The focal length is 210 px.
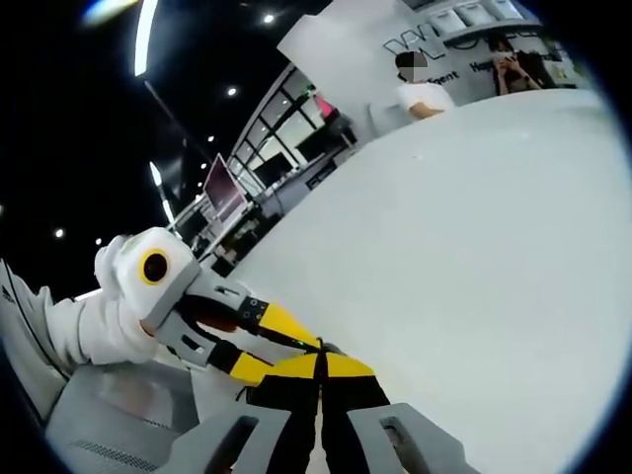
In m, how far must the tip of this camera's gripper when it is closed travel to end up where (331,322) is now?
0.06

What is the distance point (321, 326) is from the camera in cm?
18.9

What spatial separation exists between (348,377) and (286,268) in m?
0.29

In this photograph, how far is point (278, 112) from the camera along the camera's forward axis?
9.785ft

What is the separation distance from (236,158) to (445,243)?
5075mm

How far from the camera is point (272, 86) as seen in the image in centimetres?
245.5

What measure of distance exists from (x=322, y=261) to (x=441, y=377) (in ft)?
0.73

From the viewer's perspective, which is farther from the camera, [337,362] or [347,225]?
[347,225]

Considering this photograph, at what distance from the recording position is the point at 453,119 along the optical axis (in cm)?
45.6

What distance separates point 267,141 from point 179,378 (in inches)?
164.86

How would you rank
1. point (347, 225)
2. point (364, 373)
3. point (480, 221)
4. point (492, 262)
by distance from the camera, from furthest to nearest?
point (347, 225)
point (480, 221)
point (492, 262)
point (364, 373)

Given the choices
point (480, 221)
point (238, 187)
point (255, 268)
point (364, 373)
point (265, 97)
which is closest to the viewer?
point (364, 373)

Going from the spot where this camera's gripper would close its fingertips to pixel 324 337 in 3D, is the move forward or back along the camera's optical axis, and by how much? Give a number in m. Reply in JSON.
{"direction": "forward", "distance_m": 0.050}

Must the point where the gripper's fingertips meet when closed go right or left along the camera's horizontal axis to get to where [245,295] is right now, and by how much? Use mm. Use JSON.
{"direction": "left", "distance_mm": 62}

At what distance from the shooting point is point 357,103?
1.71 meters

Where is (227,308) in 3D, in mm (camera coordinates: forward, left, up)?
(149, 72, -45)

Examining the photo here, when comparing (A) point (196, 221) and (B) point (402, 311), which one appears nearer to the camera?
(B) point (402, 311)

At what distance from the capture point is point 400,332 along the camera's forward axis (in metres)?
0.13

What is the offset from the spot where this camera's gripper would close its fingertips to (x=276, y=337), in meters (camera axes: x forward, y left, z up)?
(0.018, 0.036, -0.002)

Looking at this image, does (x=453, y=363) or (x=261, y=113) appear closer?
(x=453, y=363)

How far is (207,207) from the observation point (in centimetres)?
422.9

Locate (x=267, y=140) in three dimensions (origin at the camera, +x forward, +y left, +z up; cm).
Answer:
(360.1, 101.3, 216.7)

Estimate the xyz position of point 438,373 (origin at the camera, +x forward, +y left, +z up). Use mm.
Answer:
(91, -70, -71)

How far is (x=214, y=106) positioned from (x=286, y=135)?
1425mm

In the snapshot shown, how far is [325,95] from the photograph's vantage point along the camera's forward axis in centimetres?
180.8

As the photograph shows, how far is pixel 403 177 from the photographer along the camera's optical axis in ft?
1.14

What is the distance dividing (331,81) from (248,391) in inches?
95.78
